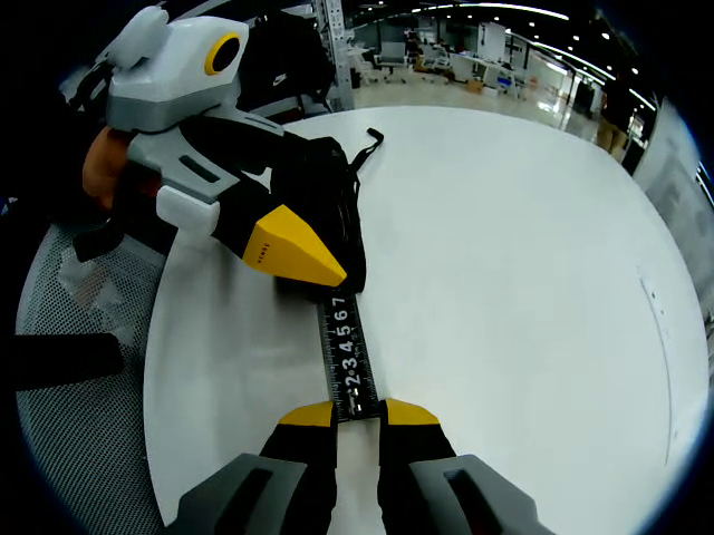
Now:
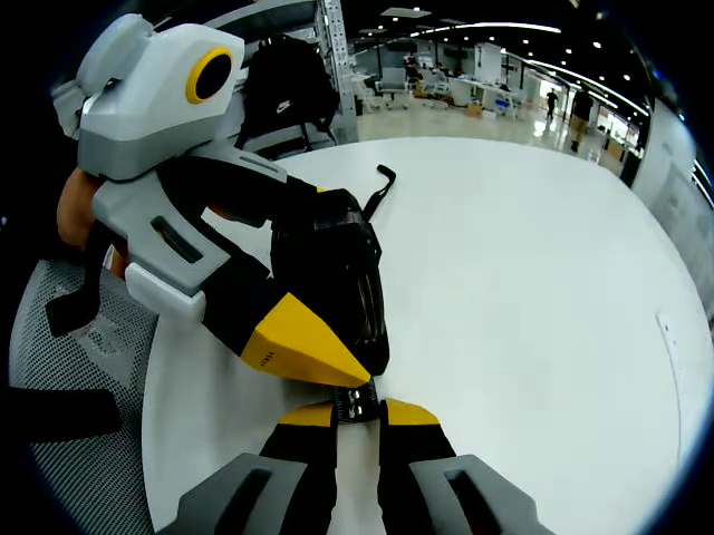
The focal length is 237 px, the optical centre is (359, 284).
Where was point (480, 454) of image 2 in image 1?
[457, 379]
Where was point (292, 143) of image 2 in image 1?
[288, 114]
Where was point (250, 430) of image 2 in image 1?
[243, 356]
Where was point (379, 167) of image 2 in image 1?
[369, 130]
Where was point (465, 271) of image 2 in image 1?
[443, 216]
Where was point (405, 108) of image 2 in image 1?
[404, 82]
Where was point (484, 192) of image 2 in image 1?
[468, 154]
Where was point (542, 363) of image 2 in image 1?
[517, 301]
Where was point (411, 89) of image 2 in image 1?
[410, 63]
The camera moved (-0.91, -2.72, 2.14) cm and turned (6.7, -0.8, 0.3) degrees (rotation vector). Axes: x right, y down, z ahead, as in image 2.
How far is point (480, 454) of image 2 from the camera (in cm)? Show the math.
Same point in image 1: (457, 379)
Lens distortion: too large to triangulate
Depth ~ 10.0 cm
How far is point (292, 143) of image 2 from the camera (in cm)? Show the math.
Same point in image 1: (288, 114)
Lens distortion: too large to triangulate
Depth ~ 81.3 cm
